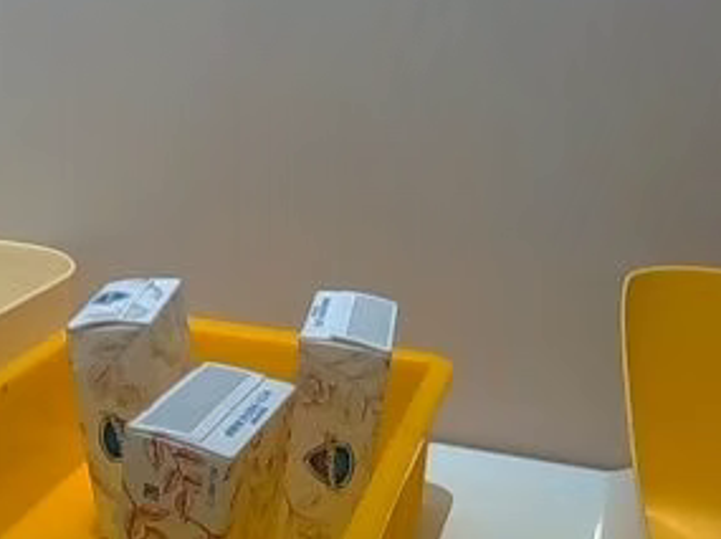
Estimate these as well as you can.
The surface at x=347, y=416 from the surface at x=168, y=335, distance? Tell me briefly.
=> roughly 8 centimetres
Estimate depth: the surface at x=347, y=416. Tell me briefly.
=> Roughly 38 centimetres.
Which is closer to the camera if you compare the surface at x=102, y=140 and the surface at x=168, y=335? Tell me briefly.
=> The surface at x=168, y=335 is in front.
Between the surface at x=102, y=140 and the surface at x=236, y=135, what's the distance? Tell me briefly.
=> Close to 8 centimetres.
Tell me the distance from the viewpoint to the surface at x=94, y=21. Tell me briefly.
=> It's roughly 52 centimetres from the lens.
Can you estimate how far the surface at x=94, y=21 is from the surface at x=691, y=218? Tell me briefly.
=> 31 centimetres or so.
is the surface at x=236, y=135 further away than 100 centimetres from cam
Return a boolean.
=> false
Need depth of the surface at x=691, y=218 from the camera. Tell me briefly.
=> Around 48 centimetres.
